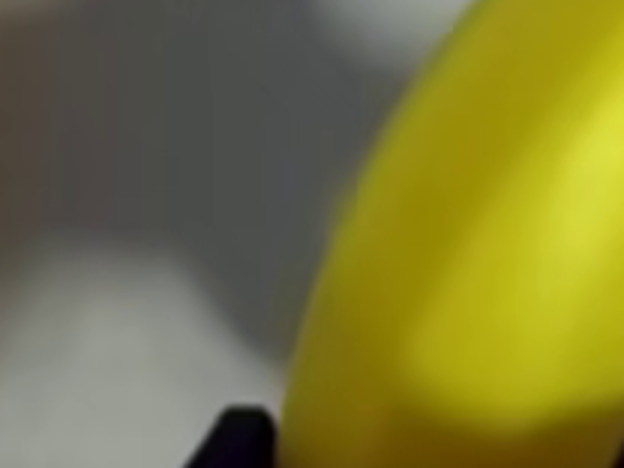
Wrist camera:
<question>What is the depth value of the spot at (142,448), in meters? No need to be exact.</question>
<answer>0.30</answer>
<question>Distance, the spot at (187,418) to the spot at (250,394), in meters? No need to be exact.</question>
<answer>0.02</answer>
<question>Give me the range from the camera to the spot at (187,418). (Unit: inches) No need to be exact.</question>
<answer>12</answer>
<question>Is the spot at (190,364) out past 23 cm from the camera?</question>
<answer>Yep</answer>
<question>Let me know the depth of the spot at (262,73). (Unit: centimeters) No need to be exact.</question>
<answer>28</answer>
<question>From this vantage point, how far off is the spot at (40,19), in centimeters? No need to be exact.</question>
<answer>28</answer>
